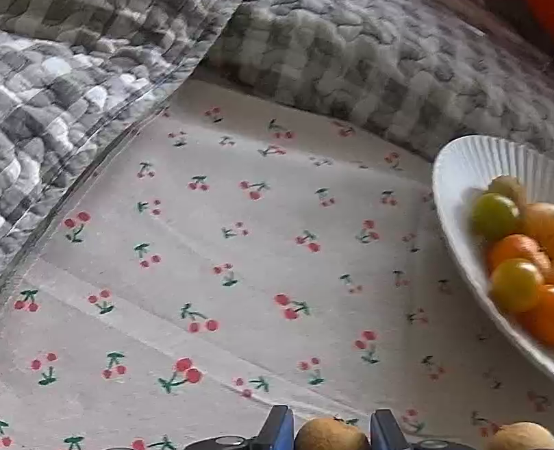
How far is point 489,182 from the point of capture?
0.329 metres

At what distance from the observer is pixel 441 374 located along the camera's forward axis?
24.2cm

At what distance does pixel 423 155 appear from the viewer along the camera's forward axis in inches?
14.31

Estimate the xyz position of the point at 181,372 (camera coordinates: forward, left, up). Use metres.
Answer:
(0.204, 0.041, -0.060)

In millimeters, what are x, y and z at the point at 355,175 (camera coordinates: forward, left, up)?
(318, -49, 31)

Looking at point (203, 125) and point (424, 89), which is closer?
point (203, 125)

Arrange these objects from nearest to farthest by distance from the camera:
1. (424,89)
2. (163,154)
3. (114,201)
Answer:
(114,201)
(163,154)
(424,89)

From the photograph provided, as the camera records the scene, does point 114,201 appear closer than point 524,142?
Yes

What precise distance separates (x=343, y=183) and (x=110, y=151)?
0.456ft

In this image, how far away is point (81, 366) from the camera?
19.2 cm

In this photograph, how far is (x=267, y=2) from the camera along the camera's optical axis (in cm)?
34.3

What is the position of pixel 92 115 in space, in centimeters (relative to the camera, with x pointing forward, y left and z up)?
(23.2, 8.9, 5.5)

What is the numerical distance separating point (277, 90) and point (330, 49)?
46mm

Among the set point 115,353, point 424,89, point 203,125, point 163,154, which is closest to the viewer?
point 115,353

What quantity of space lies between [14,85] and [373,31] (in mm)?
239

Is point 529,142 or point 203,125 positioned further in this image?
point 529,142

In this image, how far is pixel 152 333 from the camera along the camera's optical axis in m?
0.212

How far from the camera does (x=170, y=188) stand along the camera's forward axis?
27.1cm

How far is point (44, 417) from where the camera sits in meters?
0.172

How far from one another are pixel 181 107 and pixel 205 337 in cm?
16.5

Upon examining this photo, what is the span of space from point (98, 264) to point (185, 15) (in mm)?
171

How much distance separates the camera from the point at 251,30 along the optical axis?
33.3 cm

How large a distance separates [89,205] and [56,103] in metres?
0.054
